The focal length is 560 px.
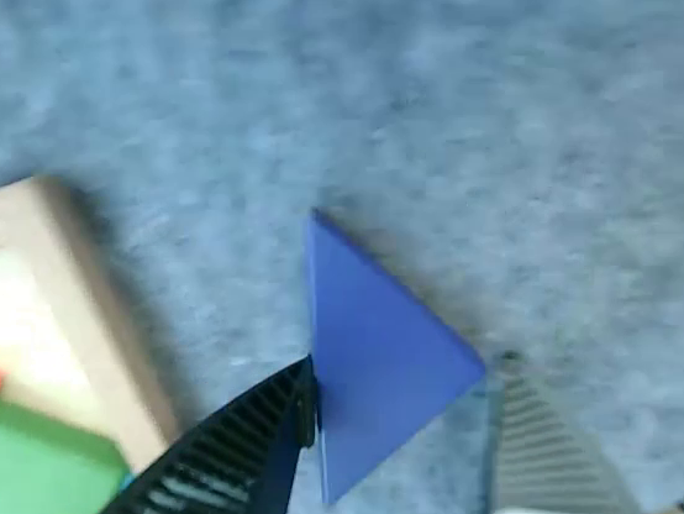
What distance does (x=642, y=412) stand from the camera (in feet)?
0.39

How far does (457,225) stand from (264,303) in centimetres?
4.2

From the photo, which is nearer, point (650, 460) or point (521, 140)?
point (521, 140)

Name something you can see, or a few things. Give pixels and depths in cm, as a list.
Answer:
- blue triangle [378,352]: 10.9 cm
- wooden tray [88,303]: 10.7 cm

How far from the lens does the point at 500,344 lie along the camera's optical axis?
0.376 feet

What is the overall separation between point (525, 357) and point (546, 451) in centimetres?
3.0

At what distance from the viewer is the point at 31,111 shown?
0.10 metres

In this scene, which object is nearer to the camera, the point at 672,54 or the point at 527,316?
the point at 672,54

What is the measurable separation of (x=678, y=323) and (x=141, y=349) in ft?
0.36

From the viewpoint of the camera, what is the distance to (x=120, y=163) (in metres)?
0.10

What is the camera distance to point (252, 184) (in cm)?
10.4

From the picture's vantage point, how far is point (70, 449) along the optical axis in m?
0.12

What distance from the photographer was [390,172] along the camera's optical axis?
10.2cm

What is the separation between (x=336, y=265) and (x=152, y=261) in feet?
0.12

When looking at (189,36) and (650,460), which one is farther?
(650,460)

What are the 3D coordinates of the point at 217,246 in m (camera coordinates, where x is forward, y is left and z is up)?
(0.110, 0.024, 0.002)

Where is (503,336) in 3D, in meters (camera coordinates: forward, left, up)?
(0.114, -0.033, -0.016)

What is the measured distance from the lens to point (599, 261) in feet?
0.35
